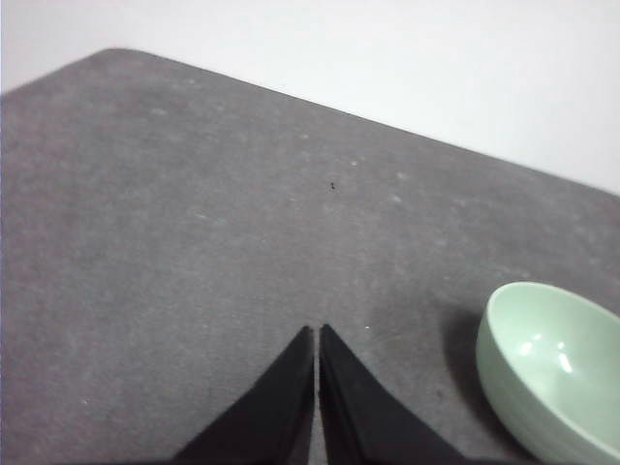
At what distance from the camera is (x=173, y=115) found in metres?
0.51

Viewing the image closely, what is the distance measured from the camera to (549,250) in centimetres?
50.8

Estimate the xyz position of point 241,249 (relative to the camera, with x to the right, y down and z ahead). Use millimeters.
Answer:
(-58, 13, 340)

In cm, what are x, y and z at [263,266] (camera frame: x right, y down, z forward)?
(-4.0, 2.5, 33.0)

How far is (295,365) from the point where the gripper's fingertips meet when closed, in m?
0.03

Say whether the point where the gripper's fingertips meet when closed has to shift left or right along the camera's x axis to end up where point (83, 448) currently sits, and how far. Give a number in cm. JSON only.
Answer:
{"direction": "left", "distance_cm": 10.3}

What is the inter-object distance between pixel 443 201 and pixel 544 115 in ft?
0.99

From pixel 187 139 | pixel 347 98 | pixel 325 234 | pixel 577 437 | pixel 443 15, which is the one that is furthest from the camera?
pixel 347 98

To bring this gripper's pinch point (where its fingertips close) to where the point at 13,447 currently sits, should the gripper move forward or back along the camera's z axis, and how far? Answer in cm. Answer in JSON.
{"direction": "forward", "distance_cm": 6.1}

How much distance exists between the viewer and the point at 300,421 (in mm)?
93

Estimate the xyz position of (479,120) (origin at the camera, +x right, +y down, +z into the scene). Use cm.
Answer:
(25.9, -18.0, 70.7)

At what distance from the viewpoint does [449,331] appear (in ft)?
1.09

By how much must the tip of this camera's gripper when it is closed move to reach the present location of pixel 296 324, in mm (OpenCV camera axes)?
(-14, 31, 169)

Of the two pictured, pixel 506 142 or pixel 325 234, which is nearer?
pixel 325 234

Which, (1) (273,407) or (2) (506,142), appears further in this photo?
(2) (506,142)

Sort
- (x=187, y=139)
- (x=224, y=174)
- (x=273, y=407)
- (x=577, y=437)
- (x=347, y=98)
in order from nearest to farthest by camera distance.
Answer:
1. (x=273, y=407)
2. (x=577, y=437)
3. (x=224, y=174)
4. (x=187, y=139)
5. (x=347, y=98)

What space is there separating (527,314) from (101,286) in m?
0.29

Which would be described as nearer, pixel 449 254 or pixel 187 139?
pixel 449 254

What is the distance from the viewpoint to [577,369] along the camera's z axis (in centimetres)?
31.2

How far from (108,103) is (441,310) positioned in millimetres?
406

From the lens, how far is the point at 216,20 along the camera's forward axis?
64.0 centimetres

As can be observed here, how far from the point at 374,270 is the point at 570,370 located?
0.16 metres

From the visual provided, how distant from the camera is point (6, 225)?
0.29 m

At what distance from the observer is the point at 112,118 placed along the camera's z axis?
1.496 ft

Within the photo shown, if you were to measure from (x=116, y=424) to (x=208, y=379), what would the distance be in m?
0.05

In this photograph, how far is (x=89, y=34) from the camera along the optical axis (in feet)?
2.14

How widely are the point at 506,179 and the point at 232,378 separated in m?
0.57
